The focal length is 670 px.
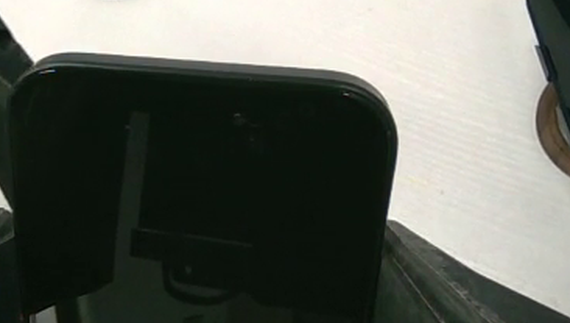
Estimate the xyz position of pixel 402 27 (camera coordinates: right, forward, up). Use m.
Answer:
(0.086, 0.515, 0.101)

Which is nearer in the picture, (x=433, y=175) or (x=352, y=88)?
(x=352, y=88)

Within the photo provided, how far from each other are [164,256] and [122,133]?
25 millimetres

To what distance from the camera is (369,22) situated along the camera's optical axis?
52.4 cm

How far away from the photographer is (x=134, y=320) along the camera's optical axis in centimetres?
12.9

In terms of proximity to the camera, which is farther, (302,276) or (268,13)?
(268,13)

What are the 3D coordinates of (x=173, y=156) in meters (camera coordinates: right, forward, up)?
(-0.020, 0.118, 0.001)

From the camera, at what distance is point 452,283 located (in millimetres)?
104

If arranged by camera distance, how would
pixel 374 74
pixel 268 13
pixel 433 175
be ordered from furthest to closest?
pixel 268 13 > pixel 374 74 > pixel 433 175

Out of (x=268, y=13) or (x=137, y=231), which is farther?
(x=268, y=13)

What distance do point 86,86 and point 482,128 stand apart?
394 mm

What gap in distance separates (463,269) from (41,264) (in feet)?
0.25

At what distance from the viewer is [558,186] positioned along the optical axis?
1.456 ft

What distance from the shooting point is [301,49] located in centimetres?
53.1

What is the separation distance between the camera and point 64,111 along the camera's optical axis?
0.12 m

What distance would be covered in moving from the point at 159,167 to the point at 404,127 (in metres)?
0.38

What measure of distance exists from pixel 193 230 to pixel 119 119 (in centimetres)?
2.4

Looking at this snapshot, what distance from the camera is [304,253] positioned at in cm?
12.3

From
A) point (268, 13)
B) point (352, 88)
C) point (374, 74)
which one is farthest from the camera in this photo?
point (268, 13)

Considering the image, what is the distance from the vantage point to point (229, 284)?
0.414 feet

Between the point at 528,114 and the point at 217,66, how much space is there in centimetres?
38.8

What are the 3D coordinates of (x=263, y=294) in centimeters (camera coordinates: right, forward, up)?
(-0.4, 12.6, -2.5)

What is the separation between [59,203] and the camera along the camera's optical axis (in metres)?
0.12
